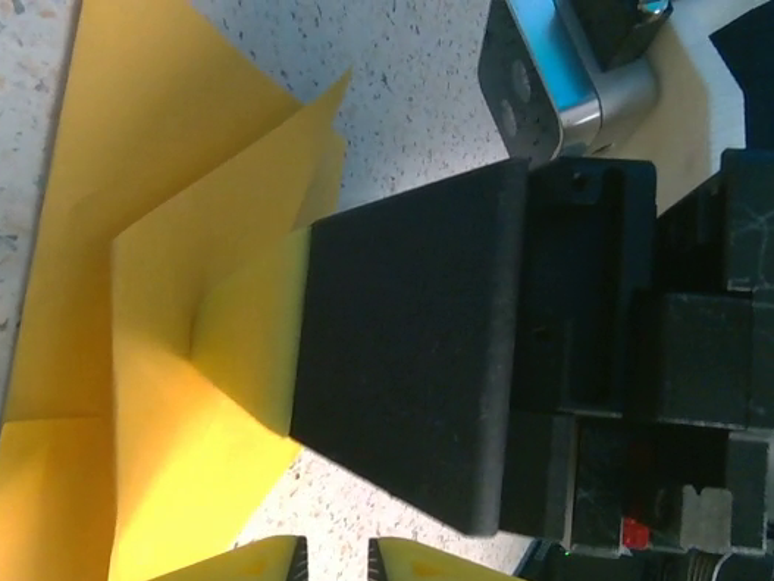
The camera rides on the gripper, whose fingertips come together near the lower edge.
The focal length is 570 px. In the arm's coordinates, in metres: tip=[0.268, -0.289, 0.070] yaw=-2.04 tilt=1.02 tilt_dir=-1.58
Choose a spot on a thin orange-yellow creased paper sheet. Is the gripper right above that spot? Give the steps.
Thin orange-yellow creased paper sheet: at (129, 474)
Spot straight below the gripper: (120, 491)
Gap right in the picture: about 0.002 m
Gap up in the picture: about 0.003 m
Picture right, in the arm's axes = (cos(yaw), sin(yaw)) = (cos(-2.04), sin(-2.04)) = (-0.452, -0.892)
Picture up, in the arm's axes = (-sin(yaw), cos(yaw)) = (0.892, -0.452)
Move = gap right * picture right + gap up * picture up = 0.002 * (-0.452, -0.892) + 0.003 * (0.892, -0.452) = (0.002, -0.003) m
Target = tip + move = (0.268, -0.289) + (0.002, -0.003) = (0.270, -0.292) m
Length of the move = sqrt(0.002^2 + (-0.003)^2) = 0.004 m
Lined up (within 0.02 m)? 0.004 < 0.02, so yes
